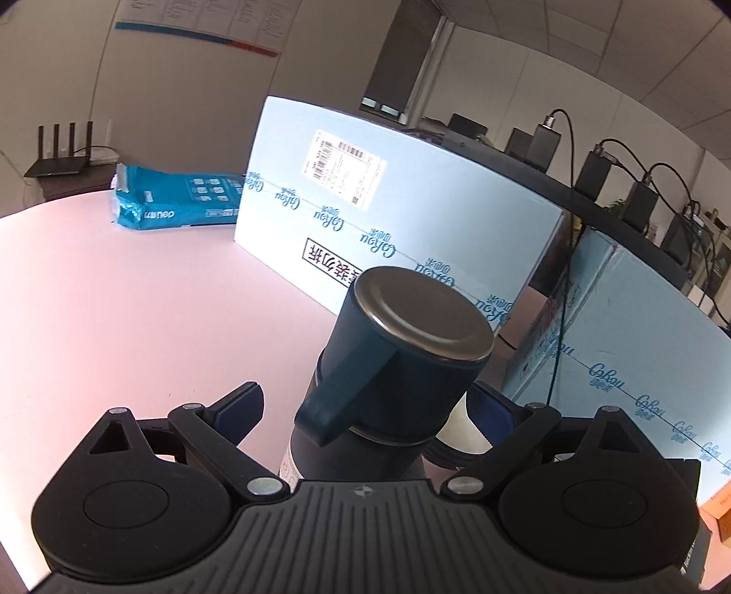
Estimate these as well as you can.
[request] How far does the point at [127, 85] lie from the point of view of this shot? No need to be exact.
[reply] 109 cm
[request] Tell me how far into the scene the point at [497, 296] sits, measured from the camera. No need to be exact.
[reply] 37 cm
[request] What is the distance between the camera and the point at [276, 363]? No need to be exact.
[reply] 39 cm
[request] Which is closest to the camera between the point at [123, 160] and the point at [179, 428]?
[reply] The point at [179, 428]
[request] Camera-to-point at [304, 224] range? No need to be exact.
[reply] 50 cm
[request] Find out if the point at [434, 181] is farther than 20 cm from the camera
[reply] Yes
[request] need distance the point at [304, 224] to the point at [127, 85]
No need to be exact.
[reply] 154 cm
